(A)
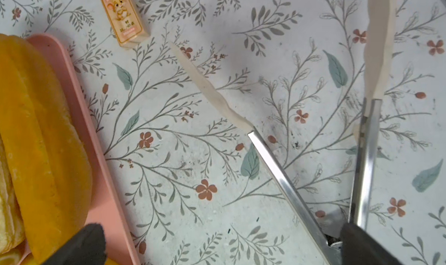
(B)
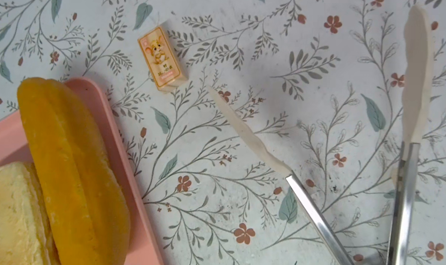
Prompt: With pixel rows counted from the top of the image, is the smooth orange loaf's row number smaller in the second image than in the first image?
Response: no

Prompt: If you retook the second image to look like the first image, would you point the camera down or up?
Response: down

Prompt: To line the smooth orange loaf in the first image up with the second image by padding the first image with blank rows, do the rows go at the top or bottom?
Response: top

